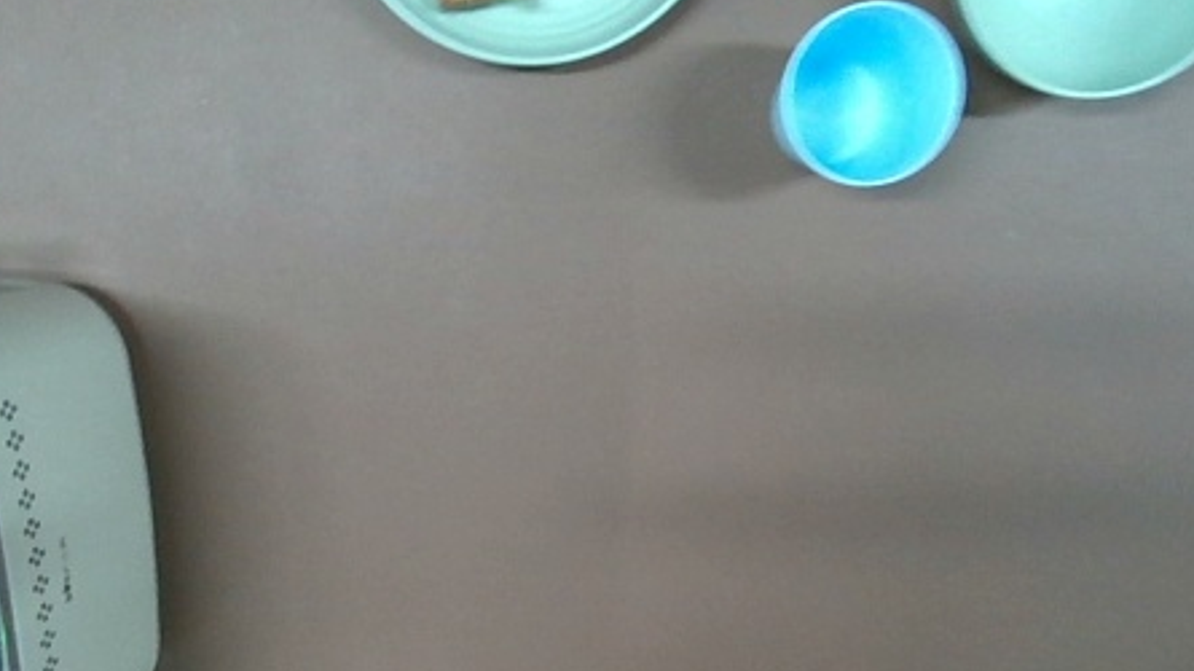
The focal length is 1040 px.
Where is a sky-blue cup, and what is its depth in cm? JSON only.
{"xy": [873, 84], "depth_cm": 50.6}
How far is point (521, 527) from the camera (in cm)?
59.8
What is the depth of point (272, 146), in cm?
55.0
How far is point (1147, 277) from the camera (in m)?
0.547
